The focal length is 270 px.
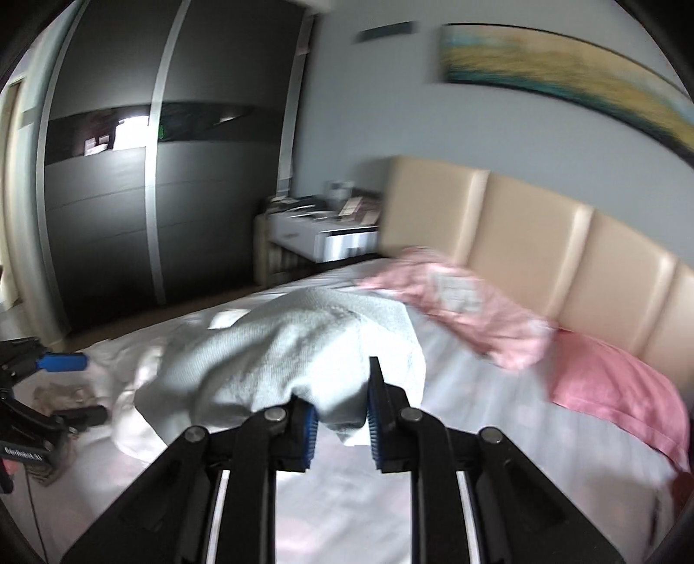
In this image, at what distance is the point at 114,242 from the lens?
0.97 m

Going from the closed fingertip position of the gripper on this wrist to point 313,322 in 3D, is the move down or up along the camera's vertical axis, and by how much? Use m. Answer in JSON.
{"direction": "up", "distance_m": 0.027}

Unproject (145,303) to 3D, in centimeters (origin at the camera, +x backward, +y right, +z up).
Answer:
(-119.8, -106.5, -2.9)

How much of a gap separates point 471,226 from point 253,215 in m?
1.14

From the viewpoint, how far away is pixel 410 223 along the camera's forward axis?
1089 mm

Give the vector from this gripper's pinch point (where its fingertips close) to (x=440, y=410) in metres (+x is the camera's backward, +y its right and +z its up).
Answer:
(-0.333, 0.183, -0.174)

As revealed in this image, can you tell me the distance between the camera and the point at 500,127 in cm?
75.2

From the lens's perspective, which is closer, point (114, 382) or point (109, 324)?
point (114, 382)

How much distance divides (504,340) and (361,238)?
74.2cm

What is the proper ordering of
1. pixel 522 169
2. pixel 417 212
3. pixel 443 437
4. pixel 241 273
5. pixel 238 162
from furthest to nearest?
pixel 241 273
pixel 238 162
pixel 417 212
pixel 522 169
pixel 443 437

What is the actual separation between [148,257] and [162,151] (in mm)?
544

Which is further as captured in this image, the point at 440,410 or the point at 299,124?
the point at 299,124

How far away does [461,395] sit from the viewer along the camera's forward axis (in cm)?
50.4

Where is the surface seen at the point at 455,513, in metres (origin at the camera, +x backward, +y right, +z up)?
(-0.040, 0.023, -0.045)

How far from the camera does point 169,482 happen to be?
4.7cm

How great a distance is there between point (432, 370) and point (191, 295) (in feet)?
4.37

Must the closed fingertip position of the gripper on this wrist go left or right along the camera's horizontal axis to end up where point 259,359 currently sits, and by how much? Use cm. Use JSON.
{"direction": "left", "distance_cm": 3.2}

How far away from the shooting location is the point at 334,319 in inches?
4.39

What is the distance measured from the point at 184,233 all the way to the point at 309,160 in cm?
82.6

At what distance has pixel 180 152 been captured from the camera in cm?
103.2

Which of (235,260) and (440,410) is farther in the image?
(235,260)

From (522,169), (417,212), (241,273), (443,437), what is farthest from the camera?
(241,273)

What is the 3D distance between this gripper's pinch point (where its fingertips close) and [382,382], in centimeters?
4.0

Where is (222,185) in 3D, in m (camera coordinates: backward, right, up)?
(-1.260, -0.633, 0.600)

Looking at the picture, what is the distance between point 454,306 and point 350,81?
1234mm

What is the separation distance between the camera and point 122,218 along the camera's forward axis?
0.96m

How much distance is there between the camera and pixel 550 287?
736 millimetres
